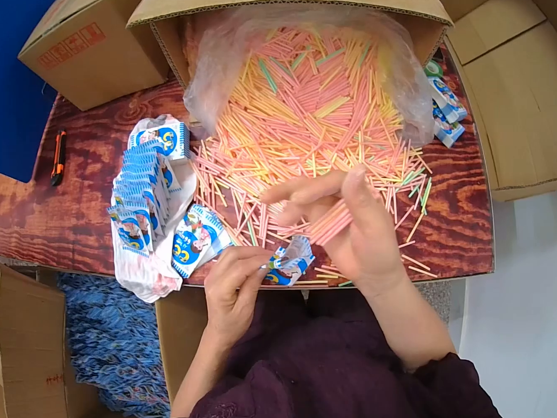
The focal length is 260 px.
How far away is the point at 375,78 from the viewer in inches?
15.21

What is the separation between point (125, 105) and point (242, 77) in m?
0.303

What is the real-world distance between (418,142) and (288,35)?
0.985ft

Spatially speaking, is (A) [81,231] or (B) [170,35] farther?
(A) [81,231]

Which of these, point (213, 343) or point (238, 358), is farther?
point (238, 358)

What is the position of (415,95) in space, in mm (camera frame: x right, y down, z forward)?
(188, -160, 299)

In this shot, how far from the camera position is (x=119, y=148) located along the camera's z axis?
461 millimetres

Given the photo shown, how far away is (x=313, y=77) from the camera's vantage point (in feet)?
1.293

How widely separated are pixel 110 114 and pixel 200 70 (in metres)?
0.312

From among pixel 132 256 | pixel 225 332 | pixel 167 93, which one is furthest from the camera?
pixel 167 93

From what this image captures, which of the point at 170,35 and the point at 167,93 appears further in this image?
the point at 167,93

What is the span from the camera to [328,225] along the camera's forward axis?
0.718ft

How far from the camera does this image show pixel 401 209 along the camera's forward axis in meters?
0.411

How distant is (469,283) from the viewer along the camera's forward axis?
2.694ft

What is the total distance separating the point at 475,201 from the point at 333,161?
0.308 meters

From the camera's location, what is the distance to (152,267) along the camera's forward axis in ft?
1.340

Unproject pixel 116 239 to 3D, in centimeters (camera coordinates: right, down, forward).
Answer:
(-30.5, 5.4, 41.8)

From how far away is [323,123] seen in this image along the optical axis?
40.4 cm

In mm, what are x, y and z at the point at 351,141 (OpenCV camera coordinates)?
(118, -111, 404)

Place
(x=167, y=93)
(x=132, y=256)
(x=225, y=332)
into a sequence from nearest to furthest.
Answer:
(x=225, y=332) → (x=132, y=256) → (x=167, y=93)

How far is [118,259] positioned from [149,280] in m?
0.081

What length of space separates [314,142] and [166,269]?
320mm

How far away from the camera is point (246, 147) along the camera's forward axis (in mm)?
405
